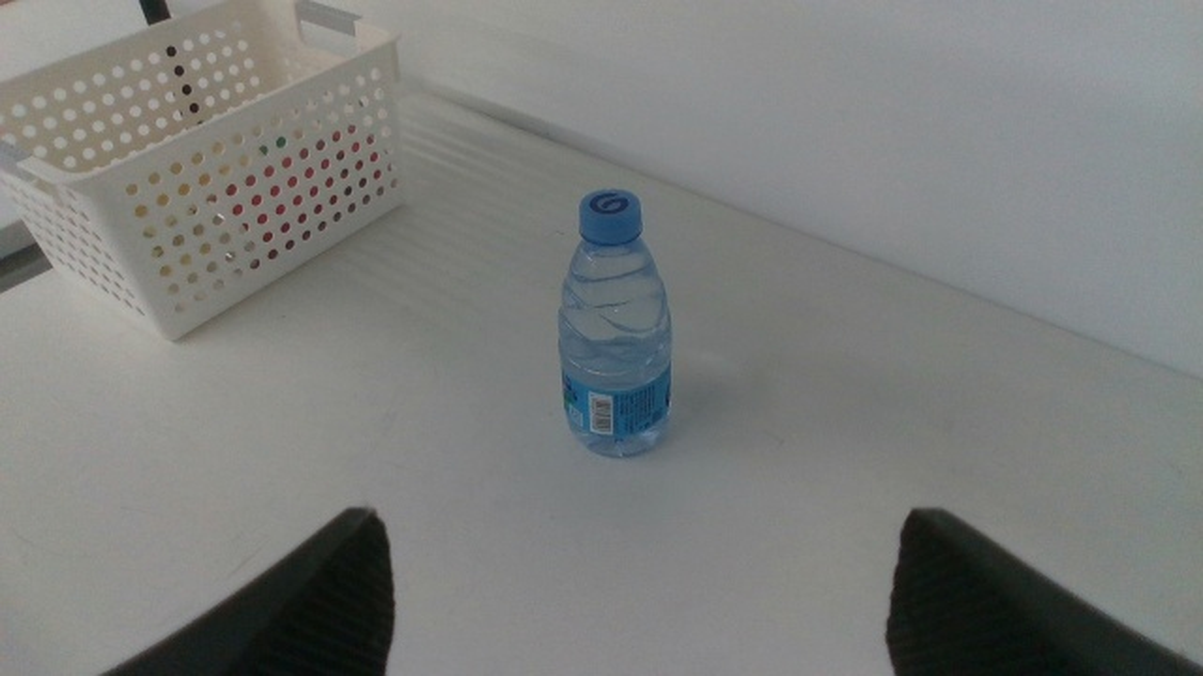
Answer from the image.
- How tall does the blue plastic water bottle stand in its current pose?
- ~16.0cm
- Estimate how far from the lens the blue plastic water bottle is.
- ~44.1cm
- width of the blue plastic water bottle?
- ~6.1cm
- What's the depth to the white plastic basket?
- ~53.1cm
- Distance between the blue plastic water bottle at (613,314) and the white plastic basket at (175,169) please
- ~30.0cm
